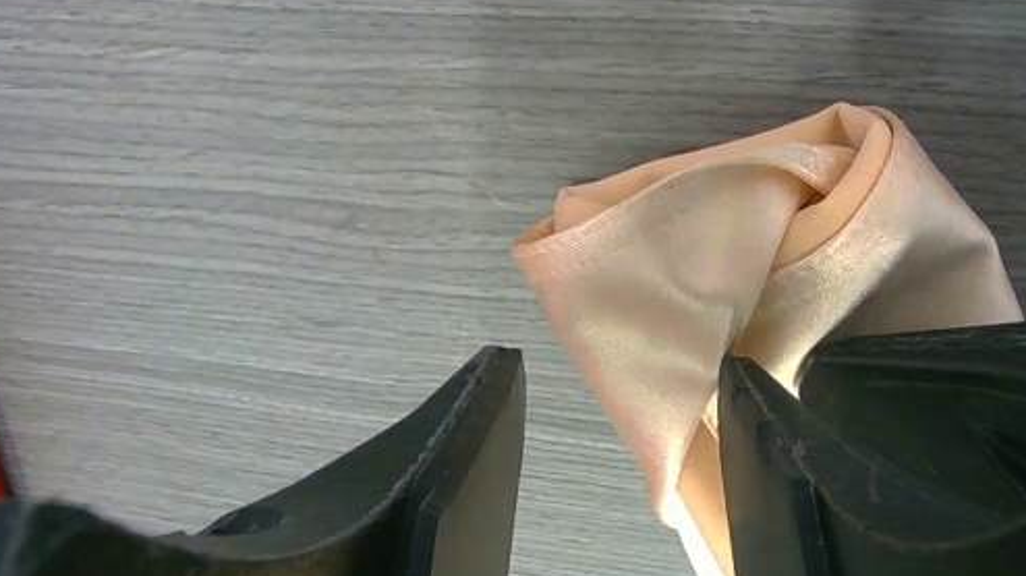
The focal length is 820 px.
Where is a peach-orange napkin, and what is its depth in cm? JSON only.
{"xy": [807, 231], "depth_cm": 13.3}
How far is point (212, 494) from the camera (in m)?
0.221
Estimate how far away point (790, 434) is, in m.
0.103
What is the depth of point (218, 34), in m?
0.176
